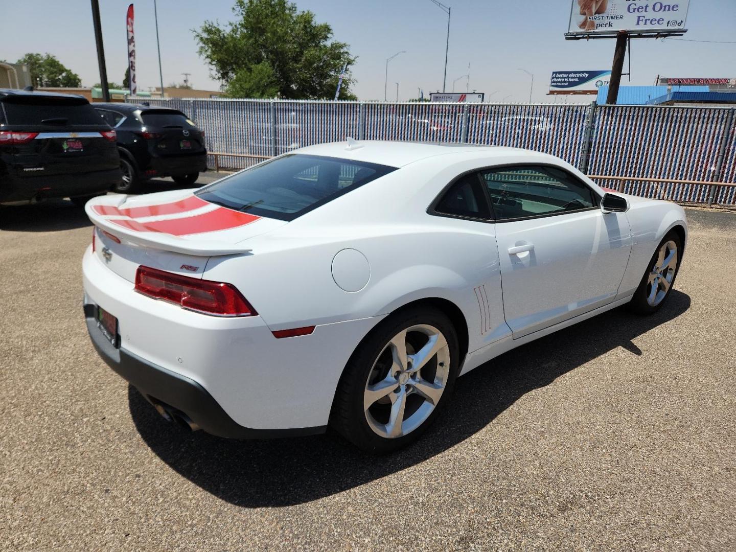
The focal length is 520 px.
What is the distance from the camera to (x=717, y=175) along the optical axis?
1162cm

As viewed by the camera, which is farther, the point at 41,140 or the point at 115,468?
the point at 41,140

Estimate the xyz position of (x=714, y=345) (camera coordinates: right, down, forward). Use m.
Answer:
(2.64, 0.53, 3.93)

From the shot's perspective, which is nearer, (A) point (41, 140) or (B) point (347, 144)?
(B) point (347, 144)

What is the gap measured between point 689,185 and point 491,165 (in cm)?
1108

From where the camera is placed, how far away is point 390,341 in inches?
89.7

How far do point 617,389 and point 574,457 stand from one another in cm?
88

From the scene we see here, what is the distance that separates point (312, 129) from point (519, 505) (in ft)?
47.6

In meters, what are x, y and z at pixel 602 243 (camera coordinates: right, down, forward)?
(1.58, -0.22, 3.48)

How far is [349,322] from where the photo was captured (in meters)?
2.09

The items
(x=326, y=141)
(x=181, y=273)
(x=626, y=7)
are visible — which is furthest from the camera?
(x=626, y=7)

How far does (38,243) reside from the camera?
6242mm

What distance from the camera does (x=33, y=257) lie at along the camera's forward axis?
5.63 meters

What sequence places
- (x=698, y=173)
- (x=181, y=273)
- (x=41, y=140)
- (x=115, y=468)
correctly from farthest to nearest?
(x=698, y=173)
(x=41, y=140)
(x=115, y=468)
(x=181, y=273)

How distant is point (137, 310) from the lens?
2.05 m

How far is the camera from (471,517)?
6.98 feet

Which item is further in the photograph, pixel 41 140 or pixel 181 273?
pixel 41 140

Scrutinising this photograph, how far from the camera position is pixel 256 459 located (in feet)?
8.06

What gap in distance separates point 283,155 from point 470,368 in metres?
1.86

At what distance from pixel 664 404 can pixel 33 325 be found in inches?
170

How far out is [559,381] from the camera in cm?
330

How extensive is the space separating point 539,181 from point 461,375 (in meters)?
1.41

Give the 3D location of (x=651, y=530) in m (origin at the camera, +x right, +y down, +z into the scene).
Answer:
(1.15, 1.03, 2.09)
